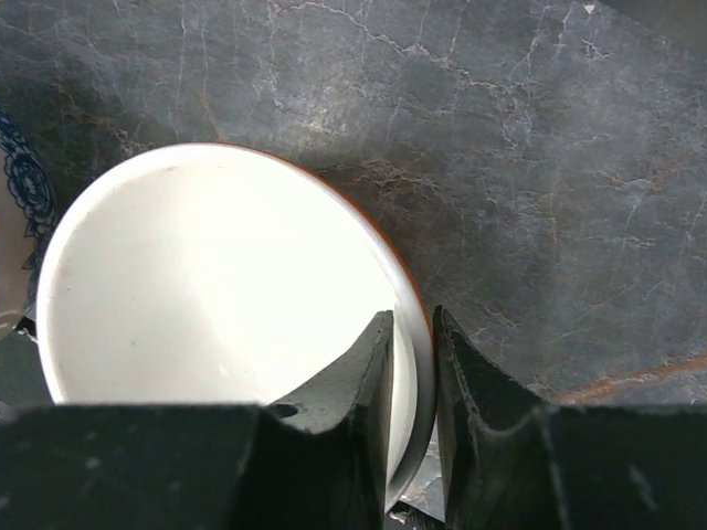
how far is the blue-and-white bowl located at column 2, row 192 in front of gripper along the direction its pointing about 19mm
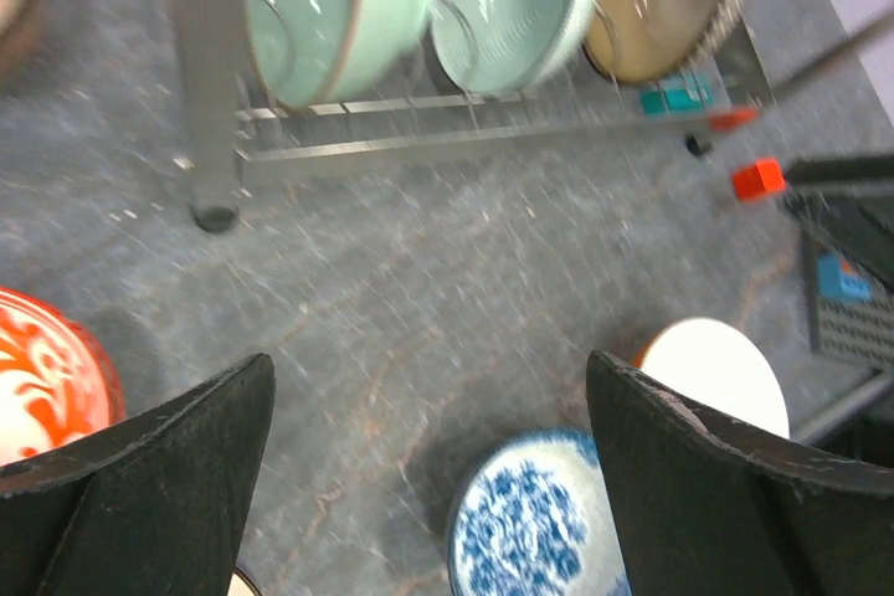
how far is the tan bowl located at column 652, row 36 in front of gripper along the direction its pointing about 263mm
